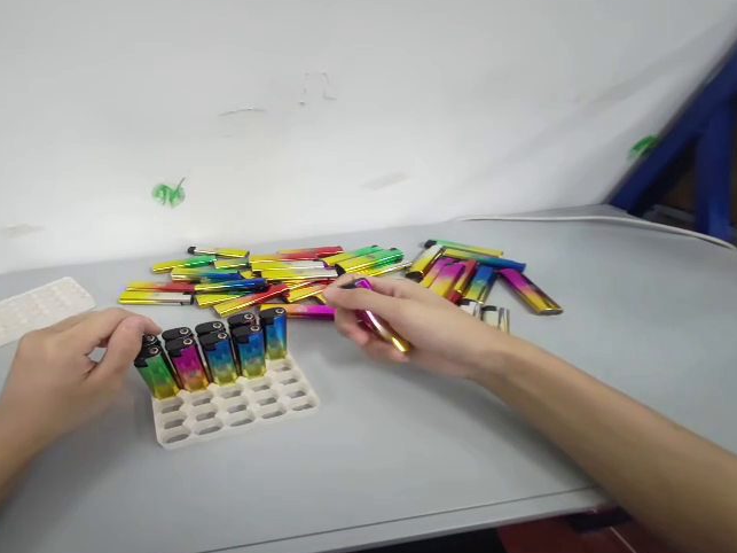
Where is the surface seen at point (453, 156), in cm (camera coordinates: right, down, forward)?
(9.4, -19.5, 52.5)

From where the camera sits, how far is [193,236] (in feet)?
1.398

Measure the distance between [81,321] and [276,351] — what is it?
158mm

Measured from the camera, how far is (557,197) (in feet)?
2.155

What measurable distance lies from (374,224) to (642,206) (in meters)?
0.398

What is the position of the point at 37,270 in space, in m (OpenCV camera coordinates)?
(-0.412, -0.012, 0.361)

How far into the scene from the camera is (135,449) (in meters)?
0.207

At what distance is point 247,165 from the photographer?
0.397m

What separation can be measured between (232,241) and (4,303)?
0.286 meters

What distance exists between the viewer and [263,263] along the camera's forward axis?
39.8 cm

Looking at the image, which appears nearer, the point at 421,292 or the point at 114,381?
the point at 114,381

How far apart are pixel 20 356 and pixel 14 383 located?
20 millimetres

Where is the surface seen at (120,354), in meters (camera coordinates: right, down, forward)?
(-0.141, 0.061, 0.180)

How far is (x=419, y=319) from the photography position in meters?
0.258

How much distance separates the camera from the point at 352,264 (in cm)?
42.9

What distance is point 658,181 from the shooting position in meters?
0.665

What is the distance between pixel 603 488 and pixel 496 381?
0.286 feet

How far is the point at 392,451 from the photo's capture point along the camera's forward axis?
0.259m

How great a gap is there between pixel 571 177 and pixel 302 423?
57.5cm
